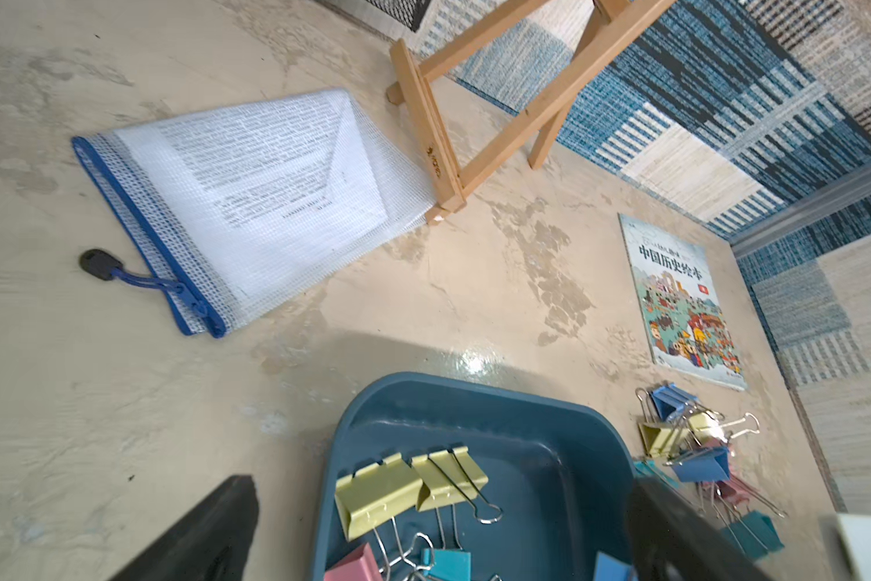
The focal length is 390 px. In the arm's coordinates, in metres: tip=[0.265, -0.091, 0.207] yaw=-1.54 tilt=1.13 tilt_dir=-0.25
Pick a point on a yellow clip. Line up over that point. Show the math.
Yellow clip: pixel (373, 495)
Spot straight below the gripper: (285, 526)
Error right in the image ≈ 0.044 m
Error up in the image ≈ 0.015 m
Image right, in the arm's axes = (cos(yaw), sin(yaw)) = (cos(-1.54), sin(-1.54)) = (0.031, -1.000)
Image up, in the arm's axes = (-sin(yaw), cos(yaw)) = (1.000, 0.031)
Move = error right × image right + error up × image up = 0.044 × (0.031, -1.000) + 0.015 × (1.000, 0.031) = (0.016, -0.044) m
Goal = tip + move = (0.265, -0.091) + (0.016, -0.044) = (0.281, -0.135) m
Length of the move = √(0.016² + (-0.044)²) = 0.047 m
Lined up before the move (within 0.02 m)? 0.047 ≥ 0.02, so no
